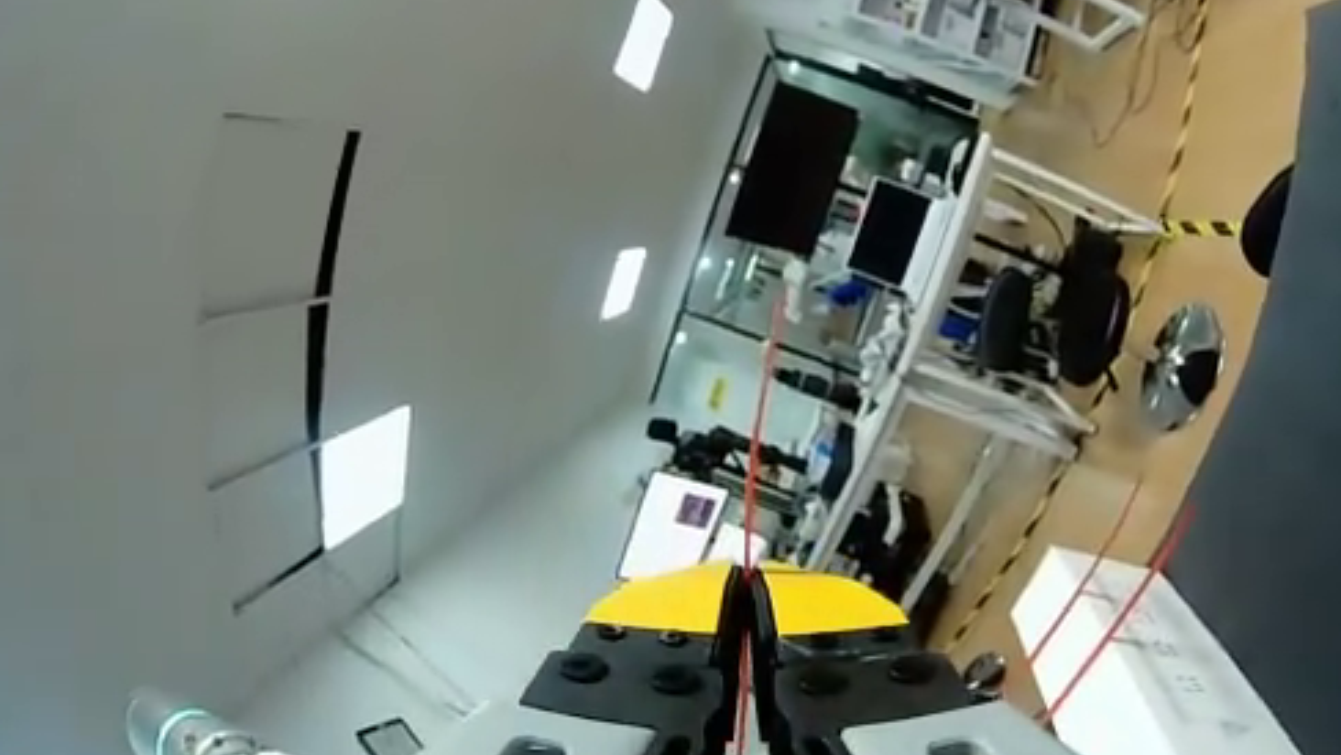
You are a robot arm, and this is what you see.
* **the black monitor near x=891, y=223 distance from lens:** 203.8 cm
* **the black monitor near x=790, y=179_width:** 35.2 cm
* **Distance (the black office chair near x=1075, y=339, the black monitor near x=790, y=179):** 117.6 cm
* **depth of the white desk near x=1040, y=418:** 186.4 cm
